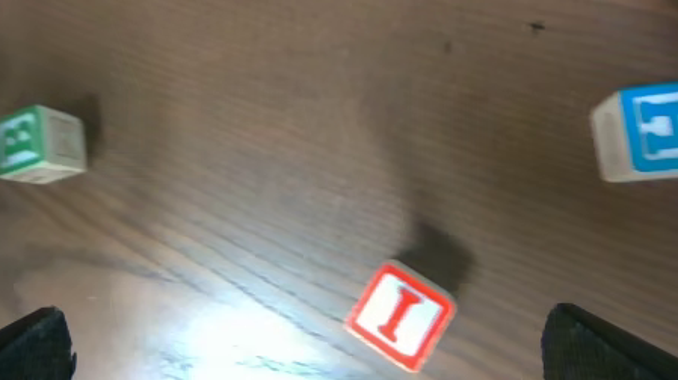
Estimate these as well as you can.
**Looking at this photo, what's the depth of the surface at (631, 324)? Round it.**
0.20 meters

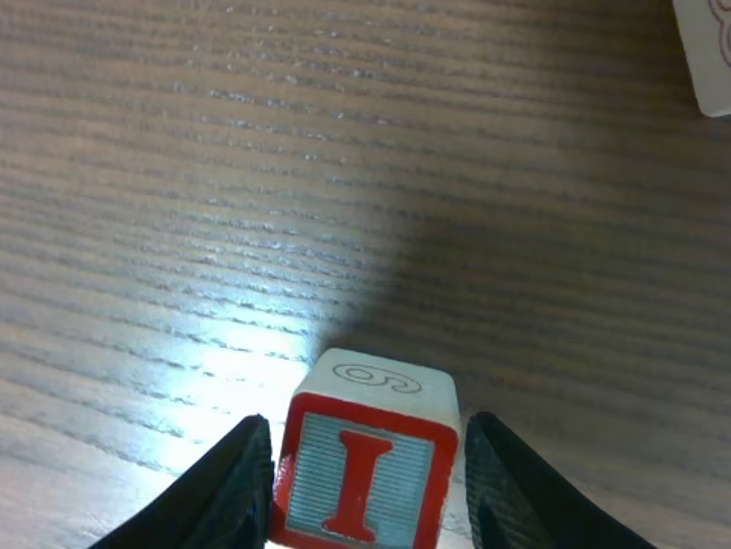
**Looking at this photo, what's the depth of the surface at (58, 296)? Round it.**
0.12 meters

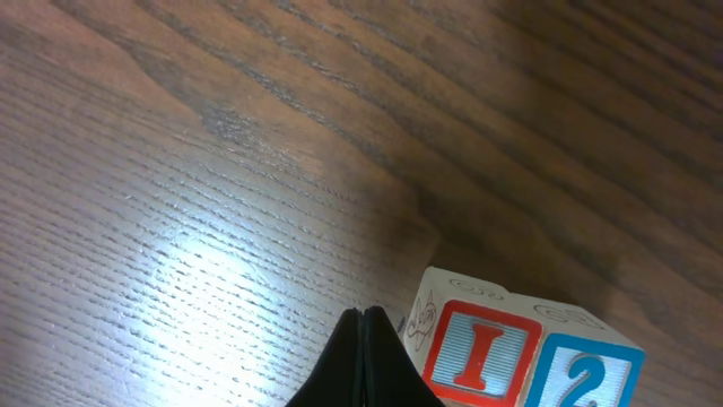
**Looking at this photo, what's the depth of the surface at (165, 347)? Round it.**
0.13 meters

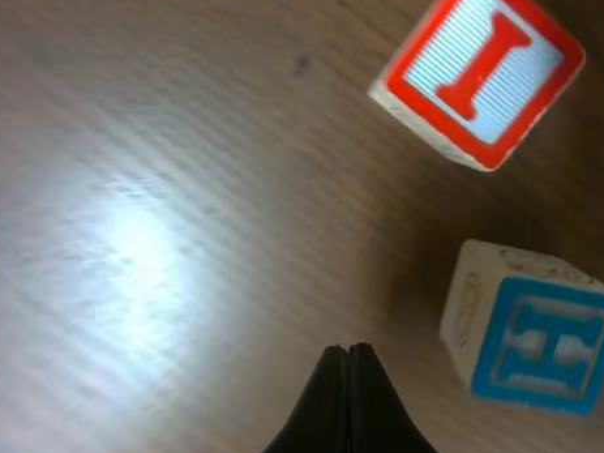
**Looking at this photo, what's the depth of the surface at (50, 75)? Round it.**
0.12 meters

